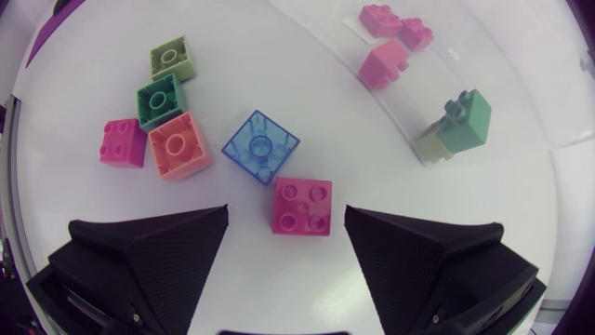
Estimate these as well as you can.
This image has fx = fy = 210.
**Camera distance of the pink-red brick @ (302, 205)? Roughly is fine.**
0.11 meters.

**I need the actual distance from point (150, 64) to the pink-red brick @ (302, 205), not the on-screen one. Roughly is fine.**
0.15 meters.

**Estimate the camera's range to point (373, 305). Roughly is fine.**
0.12 meters.

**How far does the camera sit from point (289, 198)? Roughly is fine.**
0.11 meters.

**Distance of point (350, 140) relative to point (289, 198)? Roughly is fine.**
0.06 meters.

